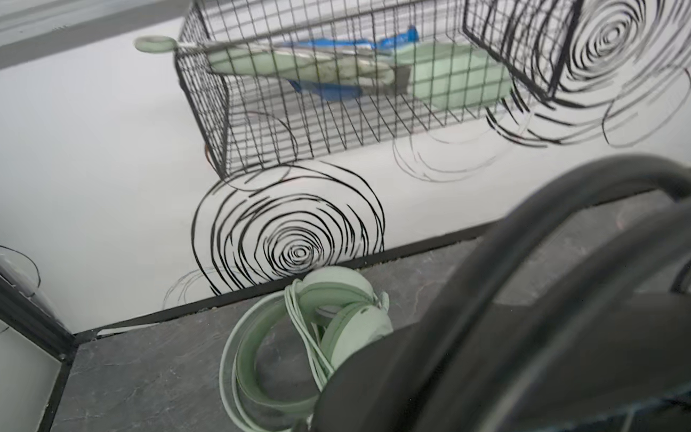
I'm checking: the mint-green headphones at (353, 335) further than 0.9 m from the camera? Answer yes or no.
Answer:
no
I'm checking: the spot at pixel (258, 156) further than 0.2 m from the camera? Answer yes or no.
Answer:
yes
I'm checking: the spot at pixel (508, 111) further than 0.3 m from the camera? Answer yes or no.
Answer:
yes
